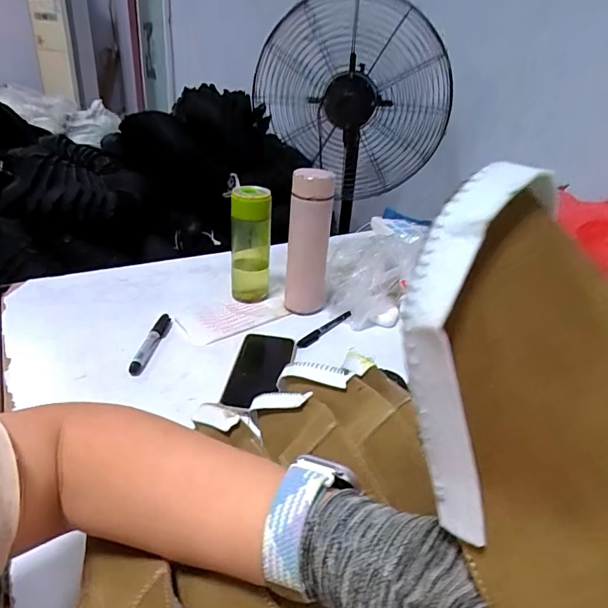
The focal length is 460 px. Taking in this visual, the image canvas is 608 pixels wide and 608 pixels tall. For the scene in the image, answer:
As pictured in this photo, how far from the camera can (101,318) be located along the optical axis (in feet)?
2.361

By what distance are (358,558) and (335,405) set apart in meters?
0.218

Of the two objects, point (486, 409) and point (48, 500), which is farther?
point (48, 500)

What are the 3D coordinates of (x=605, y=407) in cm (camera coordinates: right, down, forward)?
(10.1, 3.5, 15.4)

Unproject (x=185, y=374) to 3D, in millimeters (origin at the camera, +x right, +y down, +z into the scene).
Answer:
(-162, 96, 629)

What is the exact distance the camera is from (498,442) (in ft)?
0.534

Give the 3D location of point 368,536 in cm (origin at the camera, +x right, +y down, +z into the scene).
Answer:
(2.9, 10.5, 20.7)

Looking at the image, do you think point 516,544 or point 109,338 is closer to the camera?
point 516,544

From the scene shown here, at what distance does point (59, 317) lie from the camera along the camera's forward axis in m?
0.719

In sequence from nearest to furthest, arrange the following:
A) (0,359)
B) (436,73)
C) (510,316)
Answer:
(510,316)
(0,359)
(436,73)

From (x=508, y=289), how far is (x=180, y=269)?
2.695 feet

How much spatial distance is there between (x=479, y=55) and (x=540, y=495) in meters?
1.460

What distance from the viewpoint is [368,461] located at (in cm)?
32.3

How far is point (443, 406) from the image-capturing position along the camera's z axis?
0.164 meters

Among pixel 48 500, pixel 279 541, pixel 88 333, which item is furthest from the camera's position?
pixel 88 333

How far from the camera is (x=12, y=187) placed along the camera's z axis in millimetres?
1562

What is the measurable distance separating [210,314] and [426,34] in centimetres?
99.7

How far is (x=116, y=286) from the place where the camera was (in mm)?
809

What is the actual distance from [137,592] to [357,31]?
5.445ft

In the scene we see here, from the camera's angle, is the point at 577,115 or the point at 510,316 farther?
the point at 577,115

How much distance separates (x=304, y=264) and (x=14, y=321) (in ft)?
1.504

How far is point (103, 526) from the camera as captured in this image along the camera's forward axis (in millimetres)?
284

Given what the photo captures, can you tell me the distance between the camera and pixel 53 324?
0.707 metres
